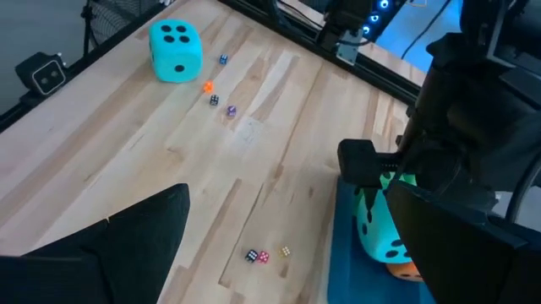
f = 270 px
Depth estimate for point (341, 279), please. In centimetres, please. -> 41.9 cm
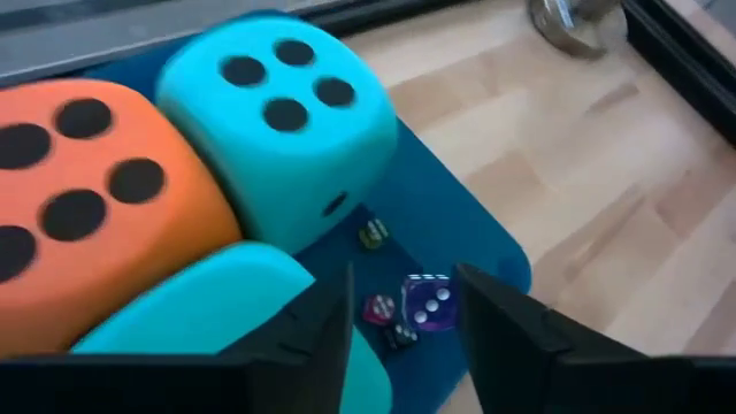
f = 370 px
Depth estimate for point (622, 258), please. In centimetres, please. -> 26.6 cm
